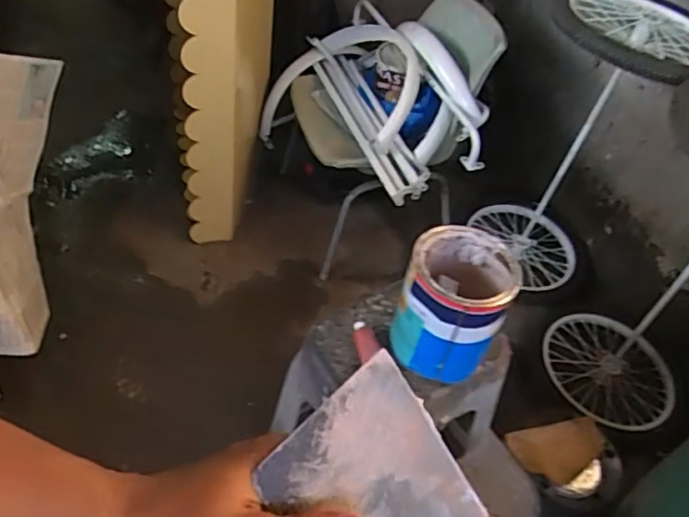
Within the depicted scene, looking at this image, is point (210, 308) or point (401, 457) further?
point (210, 308)

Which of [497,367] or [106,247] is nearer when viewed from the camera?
[497,367]

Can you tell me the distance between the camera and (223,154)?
161.5 centimetres

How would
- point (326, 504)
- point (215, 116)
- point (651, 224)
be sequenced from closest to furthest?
1. point (326, 504)
2. point (215, 116)
3. point (651, 224)

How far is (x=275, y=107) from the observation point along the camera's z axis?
6.417ft

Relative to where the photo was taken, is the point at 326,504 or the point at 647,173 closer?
the point at 326,504

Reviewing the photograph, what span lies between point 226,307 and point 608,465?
3.553ft

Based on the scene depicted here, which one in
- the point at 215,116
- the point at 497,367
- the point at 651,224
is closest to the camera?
the point at 497,367

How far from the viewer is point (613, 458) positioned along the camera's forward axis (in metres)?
1.47

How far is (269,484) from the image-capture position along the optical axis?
341 mm

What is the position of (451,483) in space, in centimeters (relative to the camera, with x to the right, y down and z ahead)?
(6.0, 12.5, 35.2)

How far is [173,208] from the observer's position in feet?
6.49

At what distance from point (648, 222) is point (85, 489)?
179.0cm

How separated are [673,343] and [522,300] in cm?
42.1

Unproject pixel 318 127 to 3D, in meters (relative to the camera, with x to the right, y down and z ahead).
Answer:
(-0.077, -0.382, 1.750)

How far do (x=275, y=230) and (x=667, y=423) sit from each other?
4.370ft

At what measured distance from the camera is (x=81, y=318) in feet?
5.69

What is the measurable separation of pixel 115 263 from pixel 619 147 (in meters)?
1.57

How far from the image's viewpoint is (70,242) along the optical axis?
1.87m

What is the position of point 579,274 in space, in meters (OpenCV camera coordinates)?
(0.764, 0.048, 2.003)

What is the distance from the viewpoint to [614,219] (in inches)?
75.28

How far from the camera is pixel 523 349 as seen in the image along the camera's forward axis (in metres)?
1.92

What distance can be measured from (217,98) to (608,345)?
129.8 cm
